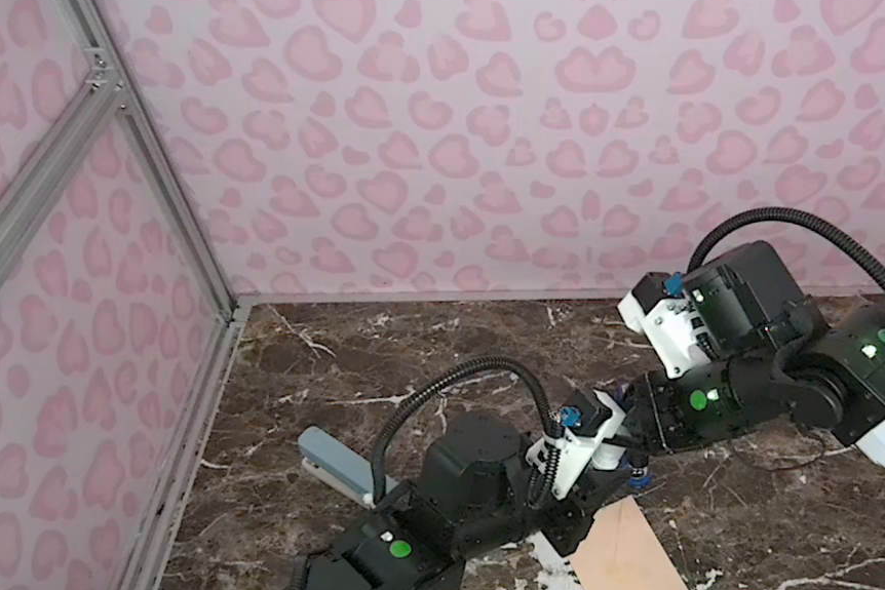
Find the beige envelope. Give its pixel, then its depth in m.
(632, 585), 0.931 m
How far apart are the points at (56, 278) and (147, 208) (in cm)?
22.5
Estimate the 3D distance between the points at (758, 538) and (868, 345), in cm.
54.4
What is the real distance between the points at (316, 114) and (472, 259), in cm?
31.8
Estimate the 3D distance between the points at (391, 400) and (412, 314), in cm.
16.7
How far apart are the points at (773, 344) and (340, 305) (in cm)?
87.4
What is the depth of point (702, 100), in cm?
102.0
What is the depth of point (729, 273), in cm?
52.5
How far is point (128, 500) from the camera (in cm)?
102.7
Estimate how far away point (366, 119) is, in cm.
103.5
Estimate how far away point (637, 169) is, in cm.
109.8
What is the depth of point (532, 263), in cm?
122.4
